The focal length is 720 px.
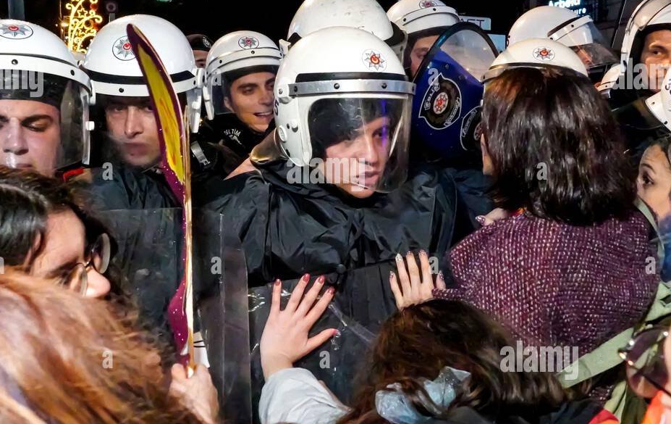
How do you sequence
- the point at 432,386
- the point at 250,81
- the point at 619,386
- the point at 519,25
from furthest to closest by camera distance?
the point at 519,25 > the point at 250,81 > the point at 619,386 > the point at 432,386

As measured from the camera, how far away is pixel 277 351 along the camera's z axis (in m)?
1.97

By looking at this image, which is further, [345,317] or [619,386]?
[345,317]

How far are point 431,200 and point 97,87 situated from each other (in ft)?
4.69

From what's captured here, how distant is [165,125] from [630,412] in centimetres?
118

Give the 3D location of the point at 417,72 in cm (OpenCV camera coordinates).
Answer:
(35, -59, 304)

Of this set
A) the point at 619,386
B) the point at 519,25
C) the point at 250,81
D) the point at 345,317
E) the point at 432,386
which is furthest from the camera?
the point at 519,25

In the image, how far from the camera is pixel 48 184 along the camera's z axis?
5.26 ft

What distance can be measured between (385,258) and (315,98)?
1.96ft

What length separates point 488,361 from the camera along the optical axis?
1.41 metres

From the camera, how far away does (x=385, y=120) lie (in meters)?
2.50

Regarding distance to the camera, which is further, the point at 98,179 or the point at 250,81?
the point at 250,81

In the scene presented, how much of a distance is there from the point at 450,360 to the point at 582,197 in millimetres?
703

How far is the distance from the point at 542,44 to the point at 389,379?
2118mm

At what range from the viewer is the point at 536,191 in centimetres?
191

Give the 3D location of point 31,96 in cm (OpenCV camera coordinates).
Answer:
(-97, -37, 227)

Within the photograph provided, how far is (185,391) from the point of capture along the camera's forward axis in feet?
4.94

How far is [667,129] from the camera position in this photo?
10.3 feet

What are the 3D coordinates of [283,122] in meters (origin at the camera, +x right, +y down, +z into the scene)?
(-0.19, -0.32, 2.59)

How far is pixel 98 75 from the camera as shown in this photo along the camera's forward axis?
2.93 metres

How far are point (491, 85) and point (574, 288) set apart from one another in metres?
0.64

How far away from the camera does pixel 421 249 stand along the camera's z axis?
2.46m

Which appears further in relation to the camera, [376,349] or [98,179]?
[98,179]
